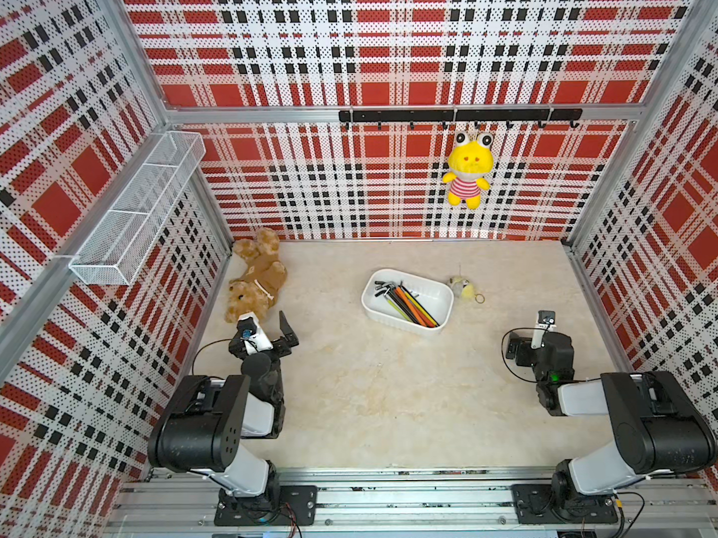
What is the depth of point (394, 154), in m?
1.039
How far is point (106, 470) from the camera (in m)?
0.736
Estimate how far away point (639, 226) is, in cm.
96.7
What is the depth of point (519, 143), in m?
1.011
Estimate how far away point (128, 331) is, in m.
0.805
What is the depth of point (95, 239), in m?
0.671
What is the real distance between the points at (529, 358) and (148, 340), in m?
0.902
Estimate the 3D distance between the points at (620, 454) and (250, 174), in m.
1.079
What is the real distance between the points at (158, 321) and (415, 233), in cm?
80.6
